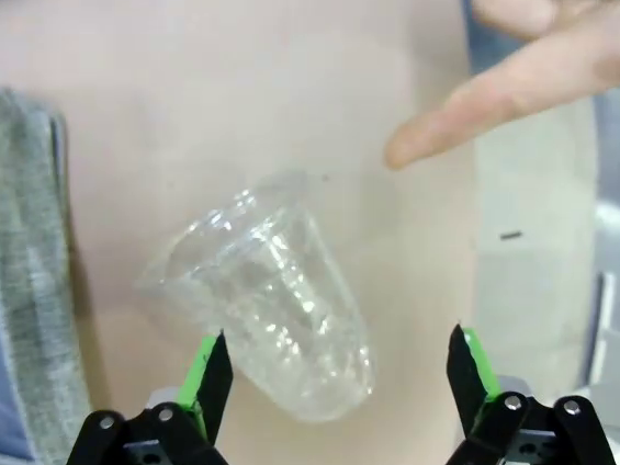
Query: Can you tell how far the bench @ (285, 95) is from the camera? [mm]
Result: 212 millimeters.
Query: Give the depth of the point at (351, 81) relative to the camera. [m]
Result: 0.216 meters.
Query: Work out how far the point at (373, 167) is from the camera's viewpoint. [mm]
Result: 222 millimeters.
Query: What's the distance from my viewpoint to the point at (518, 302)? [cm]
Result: 123.5 centimeters.
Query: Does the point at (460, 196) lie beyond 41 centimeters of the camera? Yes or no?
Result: No.
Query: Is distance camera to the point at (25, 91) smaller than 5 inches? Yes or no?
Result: No.
